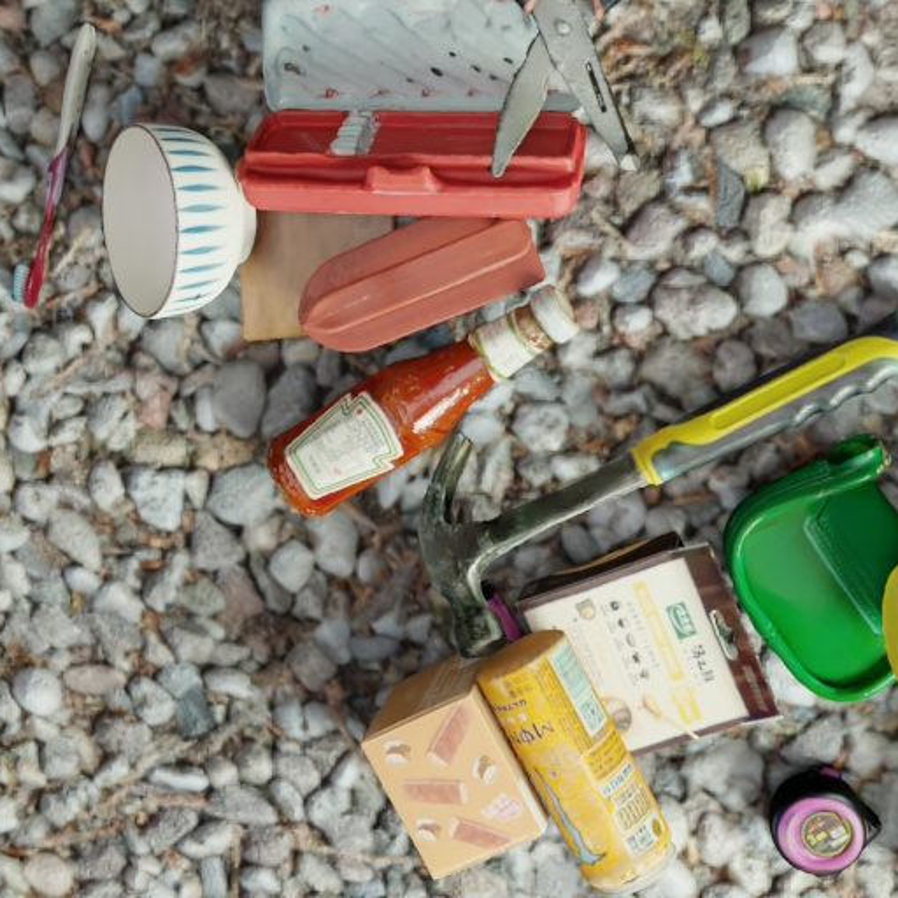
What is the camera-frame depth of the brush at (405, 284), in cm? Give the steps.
Edge pixels: (297, 320), (532, 229)
Actual span parallel to the image plane ≈ 14.7 cm
Span in the image = √((532 - 297)² + (320 - 229)²) = 252 px
Focal length ≈ 1610 px
Distance = focal length · actual span / span in the image = 1610 · 14.7 / 252 = 93.9 cm
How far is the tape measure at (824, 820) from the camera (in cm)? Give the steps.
Edge pixels: (783, 781), (853, 862)
Actual span parallel to the image plane ≈ 6.4 cm
Span in the image = √((853 - 783)² + (862 - 781)²) = 107 px
Distance = focal length · actual span / span in the image = 1610 · 6.4 / 107 = 96.3 cm
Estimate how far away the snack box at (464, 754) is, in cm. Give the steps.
Edge pixels: (409, 675), (486, 859)
Actual span parallel to the image plane ≈ 12.0 cm
Span in the image = √((486 - 409)² + (859 - 675)²) = 199 px
Distance = focal length · actual span / span in the image = 1610 · 12.0 / 199 = 97.1 cm
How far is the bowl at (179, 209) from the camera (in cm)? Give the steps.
Edge pixels: (179, 126), (179, 316)
Actual span parallel to the image plane ≈ 11.4 cm
Span in the image = 316 - 126 = 190 px
Distance = focal length · actual span / span in the image = 1610 · 11.4 / 190 = 96.6 cm
